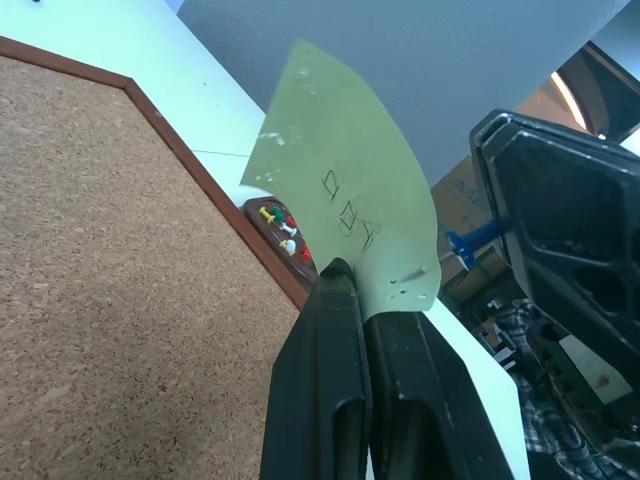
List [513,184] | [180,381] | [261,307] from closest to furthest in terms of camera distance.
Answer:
[513,184], [180,381], [261,307]

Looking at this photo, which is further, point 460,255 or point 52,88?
point 52,88

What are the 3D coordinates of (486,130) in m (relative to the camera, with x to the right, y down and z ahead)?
(0.027, -0.018, 0.064)

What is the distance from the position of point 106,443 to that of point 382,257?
0.344 ft

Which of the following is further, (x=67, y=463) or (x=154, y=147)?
(x=154, y=147)

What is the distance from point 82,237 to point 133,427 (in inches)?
3.35

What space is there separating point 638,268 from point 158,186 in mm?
229

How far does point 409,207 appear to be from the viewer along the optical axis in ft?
0.271

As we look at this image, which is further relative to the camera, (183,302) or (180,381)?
(183,302)

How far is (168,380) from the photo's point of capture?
0.150 meters

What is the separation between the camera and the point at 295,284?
26.1 cm

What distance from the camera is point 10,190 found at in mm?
159

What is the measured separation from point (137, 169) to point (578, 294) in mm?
230

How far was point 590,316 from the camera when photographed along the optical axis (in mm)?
66

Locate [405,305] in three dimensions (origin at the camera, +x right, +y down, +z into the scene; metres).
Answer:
(0.016, 0.012, 0.075)

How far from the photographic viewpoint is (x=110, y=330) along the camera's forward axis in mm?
148

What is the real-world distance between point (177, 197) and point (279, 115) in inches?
5.74

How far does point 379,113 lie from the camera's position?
0.091 metres

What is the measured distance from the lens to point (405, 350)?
2.56 inches

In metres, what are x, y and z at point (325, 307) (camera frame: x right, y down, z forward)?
(0.001, 0.012, 0.073)

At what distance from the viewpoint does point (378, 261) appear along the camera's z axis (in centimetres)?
8.5

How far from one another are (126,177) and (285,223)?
0.131m

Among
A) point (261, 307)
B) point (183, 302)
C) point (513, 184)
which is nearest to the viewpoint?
point (513, 184)
